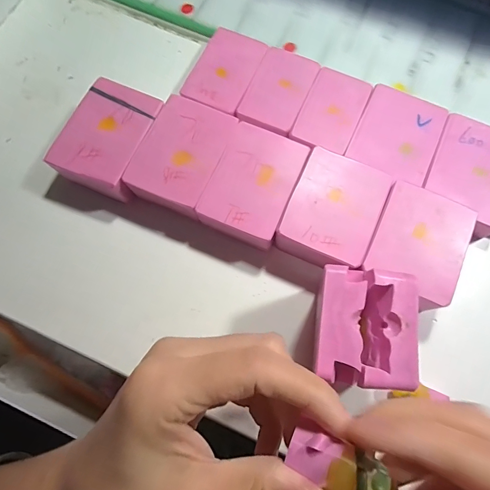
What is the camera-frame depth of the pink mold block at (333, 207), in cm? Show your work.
Opposite edges: (352, 160), (312, 263)
True size across the view ≈ 7.2 cm
Size in pixels = √((352 - 312)² + (263 - 160)²) = 110 px
Focal length ≈ 350 px
Depth = focal length · true size / size in pixels = 350 · 7.2 / 110 = 22.9 cm
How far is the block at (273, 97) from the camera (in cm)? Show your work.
Opposite edges: (294, 53), (258, 126)
True size across the view ≈ 6.3 cm
Size in pixels = √((294 - 258)² + (126 - 53)²) = 81 px
Depth = focal length · true size / size in pixels = 350 · 6.3 / 81 = 27.2 cm
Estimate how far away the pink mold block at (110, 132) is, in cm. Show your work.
Opposite edges: (124, 85), (85, 186)
True size across the view ≈ 7.7 cm
Size in pixels = √((124 - 85)² + (186 - 85)²) = 108 px
Depth = focal length · true size / size in pixels = 350 · 7.7 / 108 = 25.0 cm
